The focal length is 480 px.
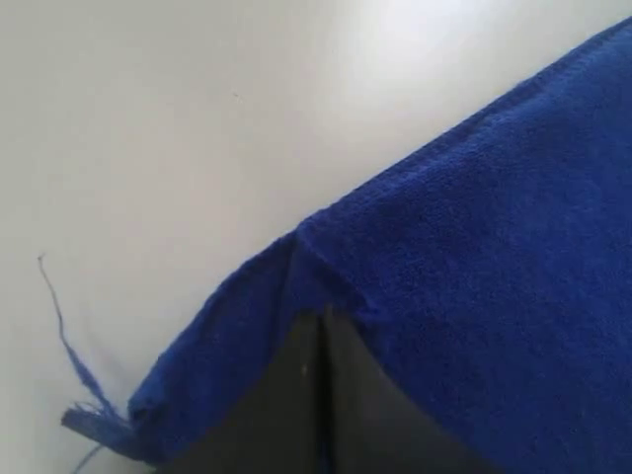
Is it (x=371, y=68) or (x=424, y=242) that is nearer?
(x=424, y=242)

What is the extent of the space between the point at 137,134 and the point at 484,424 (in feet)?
0.468

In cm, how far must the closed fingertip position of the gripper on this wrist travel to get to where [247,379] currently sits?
2.9

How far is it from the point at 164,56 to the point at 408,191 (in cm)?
10.4

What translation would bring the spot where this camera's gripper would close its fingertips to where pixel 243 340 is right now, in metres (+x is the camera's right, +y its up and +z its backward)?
(-0.022, -0.004, -0.020)

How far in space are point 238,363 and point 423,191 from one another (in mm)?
82

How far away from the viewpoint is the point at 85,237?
15.1cm

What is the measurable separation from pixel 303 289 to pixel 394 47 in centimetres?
11.5

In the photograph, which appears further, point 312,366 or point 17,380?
point 17,380

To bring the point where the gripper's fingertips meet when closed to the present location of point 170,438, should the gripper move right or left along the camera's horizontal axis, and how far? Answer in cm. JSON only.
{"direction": "left", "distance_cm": 3.9}

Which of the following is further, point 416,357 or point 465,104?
point 465,104

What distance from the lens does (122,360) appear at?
13.9cm

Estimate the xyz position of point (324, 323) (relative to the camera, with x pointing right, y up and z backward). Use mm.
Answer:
(2, -24, -106)

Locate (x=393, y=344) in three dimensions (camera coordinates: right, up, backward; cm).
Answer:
(2.3, -3.8, -14.3)

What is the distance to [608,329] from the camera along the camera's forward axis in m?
0.160

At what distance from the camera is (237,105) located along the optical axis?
7.08 inches

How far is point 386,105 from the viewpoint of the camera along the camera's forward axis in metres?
0.191

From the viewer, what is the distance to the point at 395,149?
183mm

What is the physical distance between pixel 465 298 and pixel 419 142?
0.064m

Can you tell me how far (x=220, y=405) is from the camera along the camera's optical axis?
0.131 m

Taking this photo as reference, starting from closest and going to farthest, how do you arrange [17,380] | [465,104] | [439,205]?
[17,380] < [439,205] < [465,104]

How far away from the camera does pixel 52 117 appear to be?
16.6cm

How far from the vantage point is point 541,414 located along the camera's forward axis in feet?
0.474

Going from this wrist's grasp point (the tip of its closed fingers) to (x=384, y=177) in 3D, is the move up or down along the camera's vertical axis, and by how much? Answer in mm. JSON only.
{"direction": "up", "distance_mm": 45}

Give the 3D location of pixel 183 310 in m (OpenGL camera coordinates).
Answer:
(-0.040, -0.029, -0.147)

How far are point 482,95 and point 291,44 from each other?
0.264 feet

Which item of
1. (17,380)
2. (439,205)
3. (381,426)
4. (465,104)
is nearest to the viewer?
(381,426)
